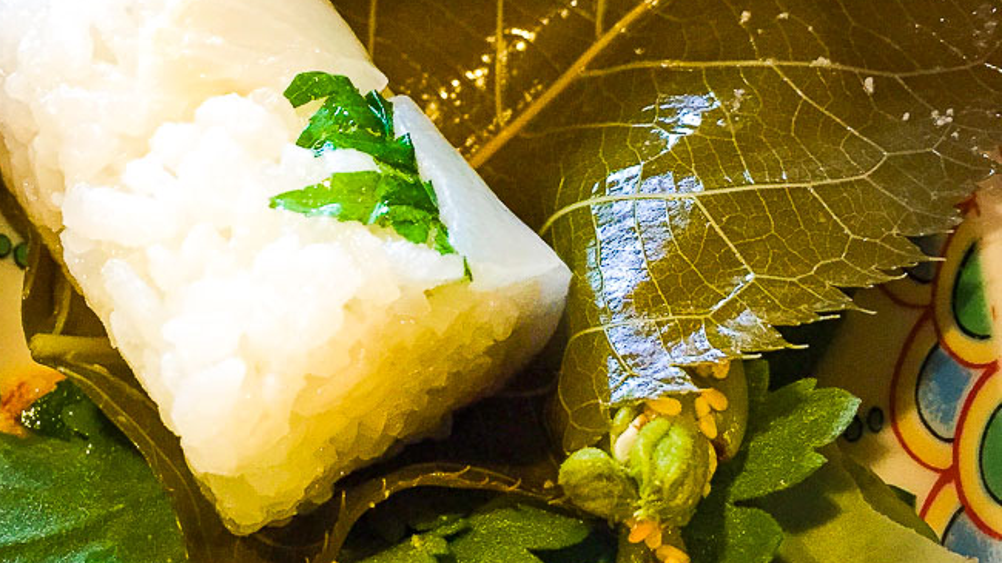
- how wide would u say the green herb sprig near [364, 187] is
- 0.011 metres
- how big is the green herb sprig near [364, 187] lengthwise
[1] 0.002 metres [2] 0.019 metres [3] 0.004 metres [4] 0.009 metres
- 2
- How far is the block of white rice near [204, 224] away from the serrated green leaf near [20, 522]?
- 0.028 metres
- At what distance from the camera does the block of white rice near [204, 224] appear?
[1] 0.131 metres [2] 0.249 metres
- 1
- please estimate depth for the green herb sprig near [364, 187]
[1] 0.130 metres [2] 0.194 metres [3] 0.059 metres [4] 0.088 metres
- 1
